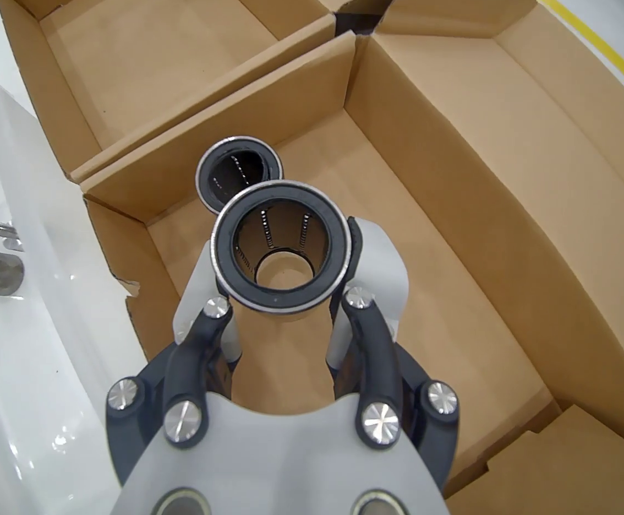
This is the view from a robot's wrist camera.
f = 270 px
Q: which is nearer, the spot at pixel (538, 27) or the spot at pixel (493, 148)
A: spot at pixel (493, 148)
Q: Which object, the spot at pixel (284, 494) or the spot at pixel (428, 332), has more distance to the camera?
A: spot at pixel (428, 332)
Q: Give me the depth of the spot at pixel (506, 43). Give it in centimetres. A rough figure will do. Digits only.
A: 26
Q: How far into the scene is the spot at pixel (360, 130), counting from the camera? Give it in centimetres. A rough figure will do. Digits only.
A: 23
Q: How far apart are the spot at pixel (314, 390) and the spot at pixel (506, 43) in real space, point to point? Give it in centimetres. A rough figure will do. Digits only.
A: 39
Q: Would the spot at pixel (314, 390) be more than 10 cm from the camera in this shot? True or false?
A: True
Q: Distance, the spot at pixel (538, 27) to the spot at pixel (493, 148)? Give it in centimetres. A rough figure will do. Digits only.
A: 23
